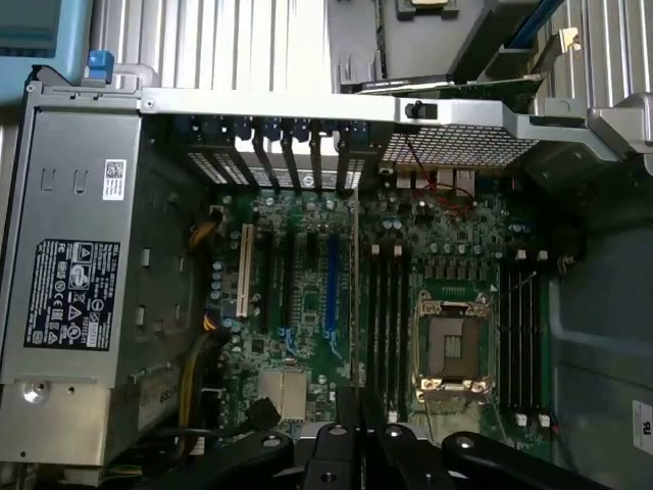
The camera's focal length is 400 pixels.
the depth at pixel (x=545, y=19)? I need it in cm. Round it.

about 34 cm

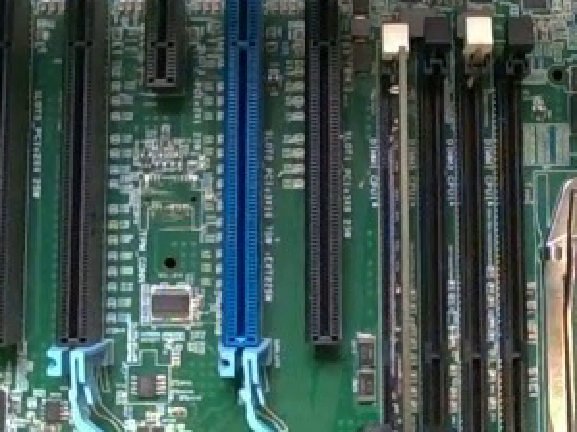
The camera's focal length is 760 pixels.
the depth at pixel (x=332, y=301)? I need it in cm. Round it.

about 19 cm

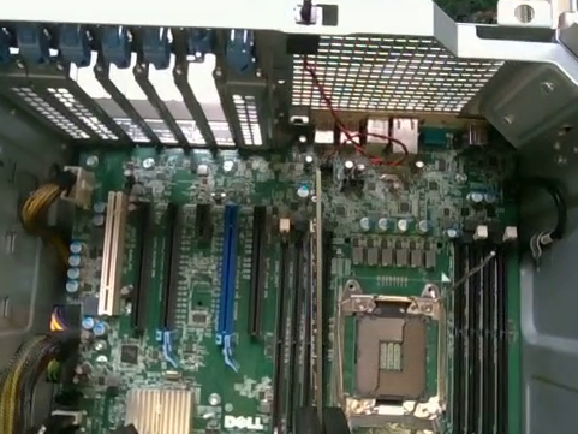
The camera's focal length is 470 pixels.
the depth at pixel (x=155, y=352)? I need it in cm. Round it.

about 33 cm

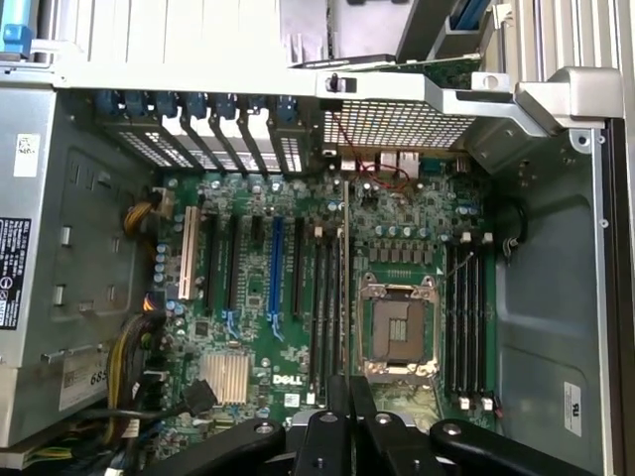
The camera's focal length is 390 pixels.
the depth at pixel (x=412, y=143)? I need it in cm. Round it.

about 34 cm

